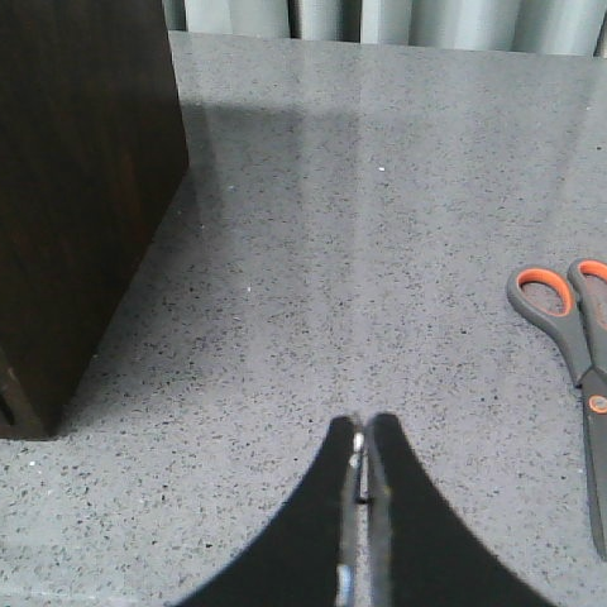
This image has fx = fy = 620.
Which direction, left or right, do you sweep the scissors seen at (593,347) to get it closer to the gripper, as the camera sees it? Left.
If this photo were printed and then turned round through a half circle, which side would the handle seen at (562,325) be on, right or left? Left.
